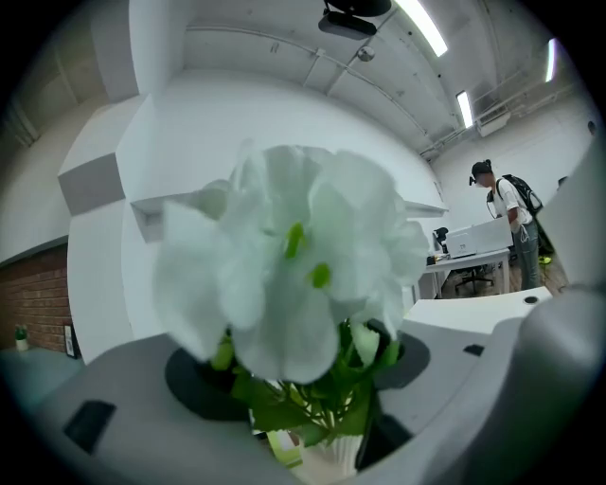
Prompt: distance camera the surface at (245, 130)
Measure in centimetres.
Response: 69 cm

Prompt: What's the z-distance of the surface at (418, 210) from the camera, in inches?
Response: 72 in

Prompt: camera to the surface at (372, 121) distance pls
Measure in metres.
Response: 1.72 m

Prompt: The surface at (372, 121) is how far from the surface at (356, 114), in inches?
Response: 17 in

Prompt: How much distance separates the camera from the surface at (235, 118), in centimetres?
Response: 68 cm

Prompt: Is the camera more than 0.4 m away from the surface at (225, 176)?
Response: yes

